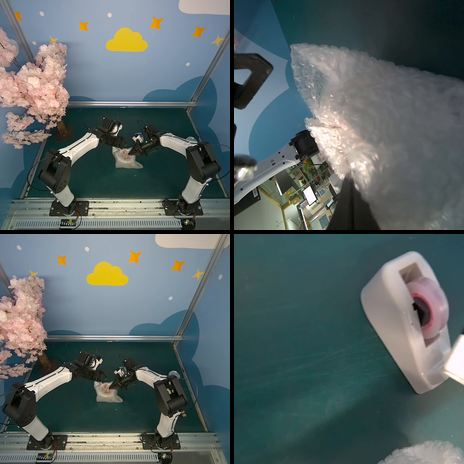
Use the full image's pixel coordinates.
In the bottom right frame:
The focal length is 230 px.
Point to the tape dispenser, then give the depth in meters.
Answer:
[404, 320], 0.192 meters

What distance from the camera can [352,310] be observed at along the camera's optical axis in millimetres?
229

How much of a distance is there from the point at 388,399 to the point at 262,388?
11.1 centimetres

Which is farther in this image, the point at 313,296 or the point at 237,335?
the point at 313,296

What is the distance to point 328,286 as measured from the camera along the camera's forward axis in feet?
0.745

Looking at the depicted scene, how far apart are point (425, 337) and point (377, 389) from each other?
67mm

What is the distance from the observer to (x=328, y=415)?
8.00 inches

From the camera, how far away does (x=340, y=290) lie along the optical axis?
230 mm

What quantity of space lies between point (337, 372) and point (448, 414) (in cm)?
13.4

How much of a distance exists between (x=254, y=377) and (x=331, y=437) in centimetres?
7.7

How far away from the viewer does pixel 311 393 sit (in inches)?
8.01

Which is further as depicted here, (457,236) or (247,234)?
(457,236)

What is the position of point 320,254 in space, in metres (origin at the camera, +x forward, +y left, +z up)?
(0.231, 0.023, 0.079)

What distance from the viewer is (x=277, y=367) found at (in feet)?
0.661

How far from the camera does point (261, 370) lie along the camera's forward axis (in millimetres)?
198

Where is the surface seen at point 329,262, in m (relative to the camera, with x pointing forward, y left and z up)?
(0.232, 0.015, 0.073)

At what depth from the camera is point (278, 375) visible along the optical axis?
20.0 cm

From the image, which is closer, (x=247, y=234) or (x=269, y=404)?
(x=269, y=404)
